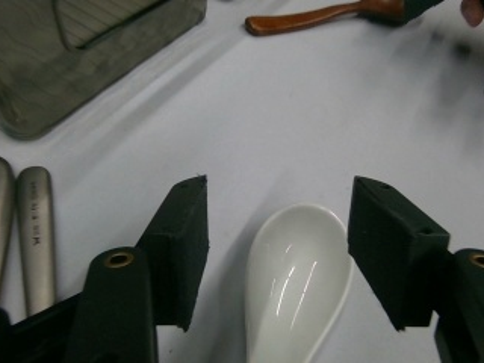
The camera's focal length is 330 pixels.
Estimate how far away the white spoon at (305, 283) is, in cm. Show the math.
Actual span ~ 4.8 cm
Opposite edges: (245, 283), (350, 283)
Apparent span = 350 - 245 = 105 px
Distance from the camera = focal length * actual span / apparent span = 330 * 4.8 / 105 = 15.1 cm
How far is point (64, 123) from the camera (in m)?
0.161
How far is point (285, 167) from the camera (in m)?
0.178
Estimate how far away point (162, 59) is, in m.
0.200
